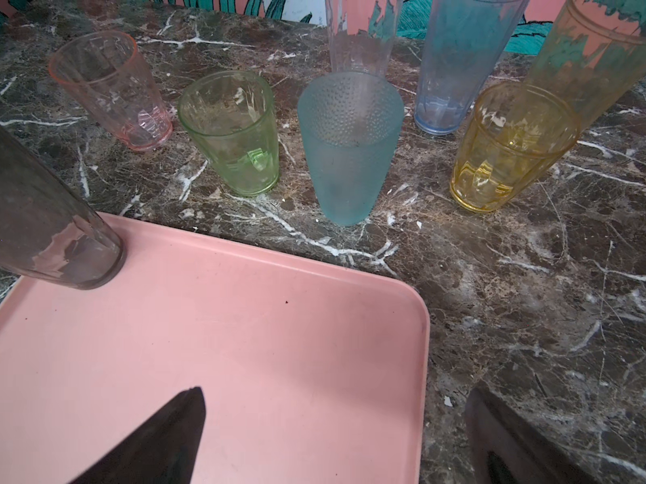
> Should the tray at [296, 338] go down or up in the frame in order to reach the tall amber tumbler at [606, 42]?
up
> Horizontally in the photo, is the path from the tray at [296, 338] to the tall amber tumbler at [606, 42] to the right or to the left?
right
